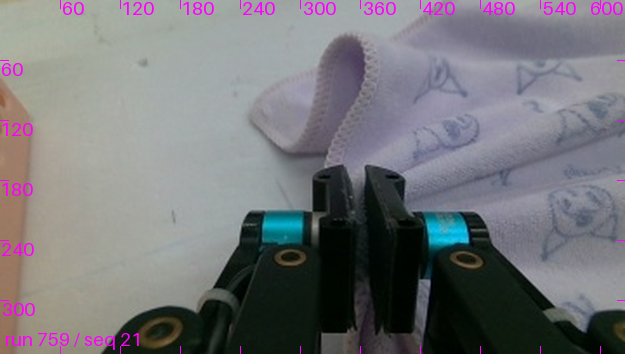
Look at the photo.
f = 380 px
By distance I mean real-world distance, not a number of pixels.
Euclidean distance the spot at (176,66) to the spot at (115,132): 5.0cm
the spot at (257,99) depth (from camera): 18.2cm
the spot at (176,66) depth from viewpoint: 20.1cm
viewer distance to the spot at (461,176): 12.2cm
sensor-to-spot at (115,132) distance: 17.3cm
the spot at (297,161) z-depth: 16.1cm
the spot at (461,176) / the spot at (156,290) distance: 10.9cm
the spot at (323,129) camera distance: 13.7cm
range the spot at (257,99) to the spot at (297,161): 4.2cm
